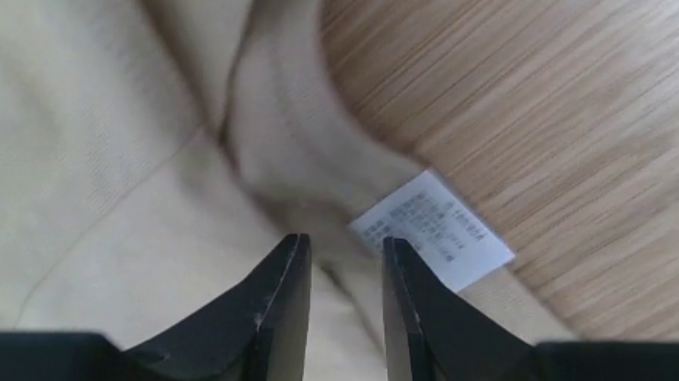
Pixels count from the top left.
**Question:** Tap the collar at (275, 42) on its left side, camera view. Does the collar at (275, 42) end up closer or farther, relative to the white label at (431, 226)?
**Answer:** Closer

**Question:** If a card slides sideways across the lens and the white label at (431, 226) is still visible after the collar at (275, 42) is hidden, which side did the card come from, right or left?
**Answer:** Left

